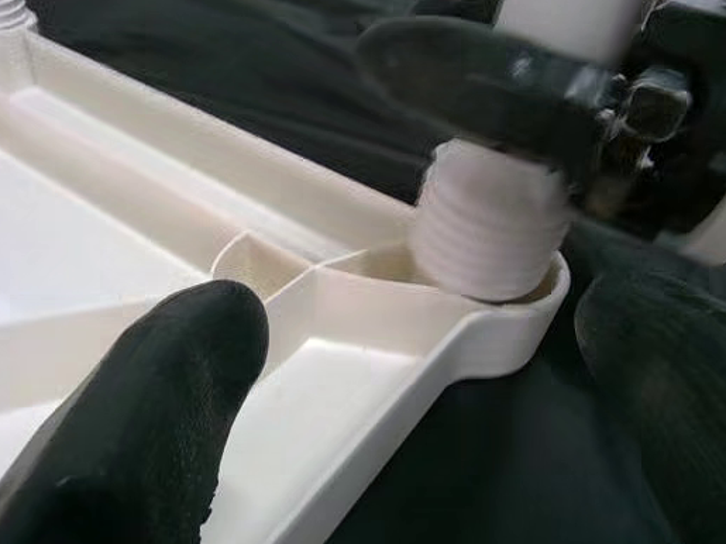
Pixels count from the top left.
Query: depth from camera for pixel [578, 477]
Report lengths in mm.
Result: approximately 173 millimetres
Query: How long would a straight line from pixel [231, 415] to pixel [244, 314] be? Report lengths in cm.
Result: approximately 1.6 centimetres
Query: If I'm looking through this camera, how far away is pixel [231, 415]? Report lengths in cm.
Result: approximately 8.8 centimetres
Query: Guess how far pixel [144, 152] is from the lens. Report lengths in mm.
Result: approximately 265 millimetres
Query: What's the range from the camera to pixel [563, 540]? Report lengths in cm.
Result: approximately 15.6 centimetres
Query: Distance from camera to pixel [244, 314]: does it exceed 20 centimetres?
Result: no
